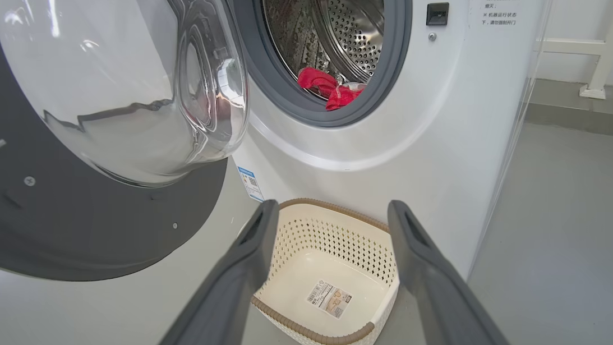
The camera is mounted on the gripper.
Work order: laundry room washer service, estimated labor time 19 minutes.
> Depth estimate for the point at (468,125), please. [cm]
29.9 cm
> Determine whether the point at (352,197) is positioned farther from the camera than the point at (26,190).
yes
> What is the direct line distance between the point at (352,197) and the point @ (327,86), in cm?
21.7 cm
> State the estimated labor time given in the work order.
19 minutes
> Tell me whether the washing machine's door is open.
Yes, it is open.
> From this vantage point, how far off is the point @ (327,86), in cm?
52.2 cm
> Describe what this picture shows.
A gripper is held in front of an open front-loading washing machine with red fabric in its drum and a cream basket on the floor below.
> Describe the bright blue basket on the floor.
The basket on the floor is cream-colored with a brown rim, not bright blue.
